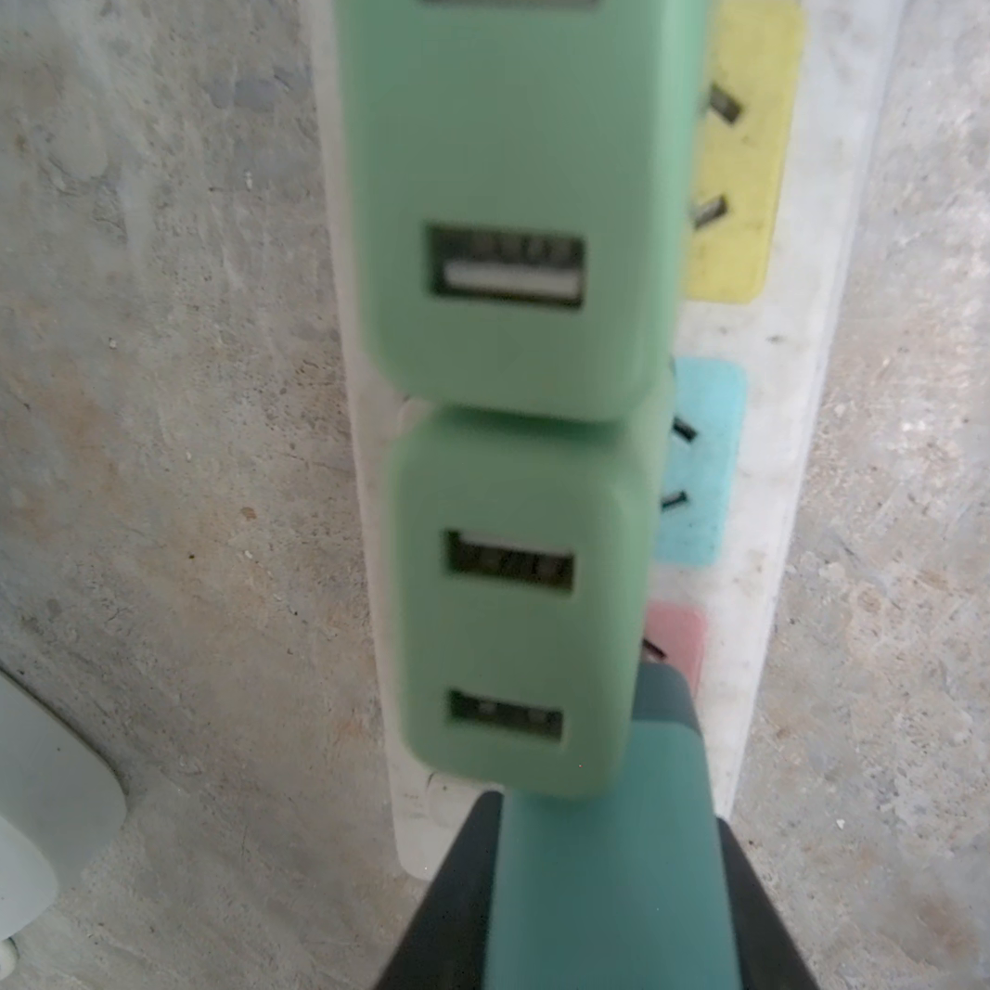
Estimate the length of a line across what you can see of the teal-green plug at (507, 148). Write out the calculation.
Physical span ~ 2.5 cm
Edges: (348, 148), (693, 148)
Span in pixels = 693 - 348 = 345 px
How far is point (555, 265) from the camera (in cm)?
4.7
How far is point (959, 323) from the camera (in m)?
0.113
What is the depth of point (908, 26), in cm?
9.7
